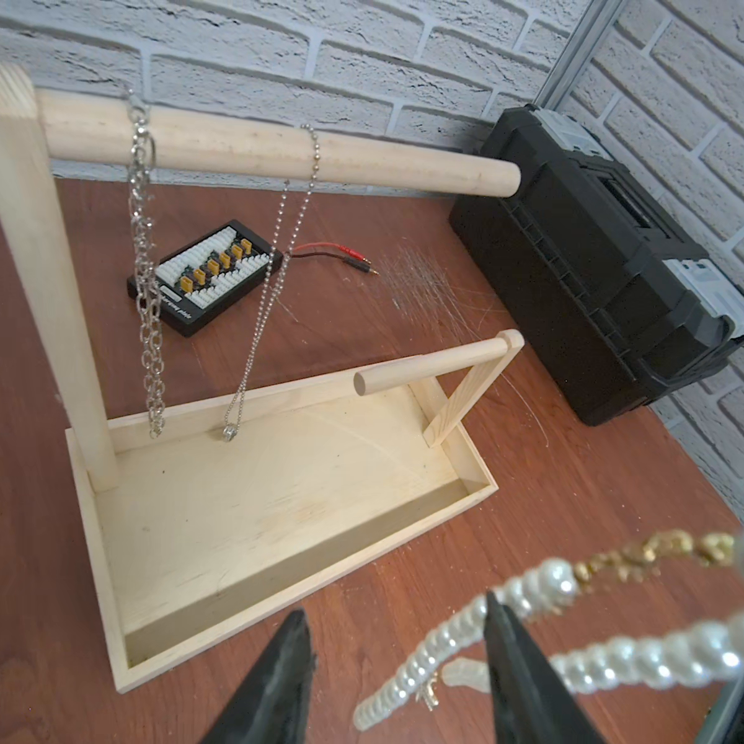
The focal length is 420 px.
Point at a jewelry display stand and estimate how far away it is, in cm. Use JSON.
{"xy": [353, 466], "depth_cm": 37.7}
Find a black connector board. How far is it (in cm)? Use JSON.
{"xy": [199, 292], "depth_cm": 39.2}
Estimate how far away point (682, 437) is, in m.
0.662
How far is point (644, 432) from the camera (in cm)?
59.9
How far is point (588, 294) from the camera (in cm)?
50.5
